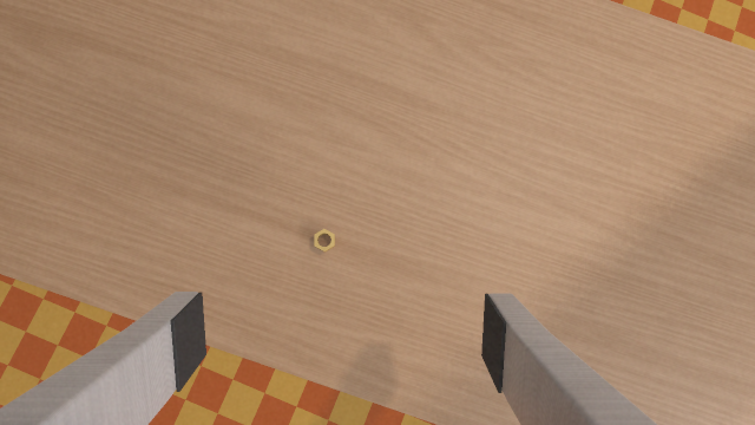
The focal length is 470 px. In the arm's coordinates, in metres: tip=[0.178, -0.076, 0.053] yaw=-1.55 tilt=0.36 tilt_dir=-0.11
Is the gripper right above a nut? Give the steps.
Nut: pixel (325, 233)
Where the gripper would land: (346, 314)
Offset right in the picture ≈ -0.010 m
Offset up in the picture ≈ 0.038 m
Picture right, in the arm's axes = (cos(yaw), sin(yaw)) = (cos(-1.55), sin(-1.55)) = (0.021, -1.000)
Picture up, in the arm's axes = (-sin(yaw), cos(yaw)) = (1.000, 0.021)
Move = offset right × picture right + offset up × picture up = -0.010 × (0.021, -1.000) + 0.038 × (1.000, 0.021) = (0.038, 0.011) m
Target = tip + move = (0.178, -0.076) + (0.038, 0.011) = (0.216, -0.065) m
Distance to move = √(0.038² + 0.011²) = 0.040 m
Lined up (within 0.02 m)? 0.040 ≥ 0.02, so no
